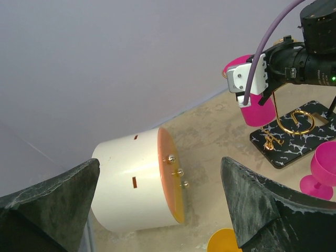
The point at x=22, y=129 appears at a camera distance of 0.612 m.
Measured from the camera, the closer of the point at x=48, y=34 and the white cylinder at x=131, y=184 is the white cylinder at x=131, y=184.
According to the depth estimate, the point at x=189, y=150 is 0.711 m from the camera.
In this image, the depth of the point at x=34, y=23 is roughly 0.466 m.
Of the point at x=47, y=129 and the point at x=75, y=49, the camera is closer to the point at x=75, y=49.
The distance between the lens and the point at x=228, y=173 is 0.131 m.
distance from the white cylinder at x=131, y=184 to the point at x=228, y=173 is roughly 0.317 m
